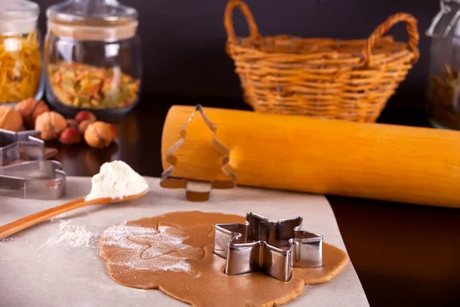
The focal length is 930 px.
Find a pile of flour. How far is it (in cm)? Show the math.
Pixel: (116, 182)
Opposite edges: (91, 185), (144, 179)
Size in pixels = sqrt((144 - 91)^2 + (185 - 179)^2) = 53 px
True size: about 4.2 cm
Depth = focal length * true size / size in pixels = 930 * 4.2 / 53 = 73.7 cm
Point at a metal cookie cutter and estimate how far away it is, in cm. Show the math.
Pixel: (267, 246)
Opposite edges: (214, 243), (322, 249)
Size in pixels = sqrt((322 - 214)^2 + (249 - 243)^2) = 108 px
True size: about 7.3 cm
Depth = focal length * true size / size in pixels = 930 * 7.3 / 108 = 62.9 cm
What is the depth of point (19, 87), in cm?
90.6
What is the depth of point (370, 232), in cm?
69.7
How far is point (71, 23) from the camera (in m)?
0.88
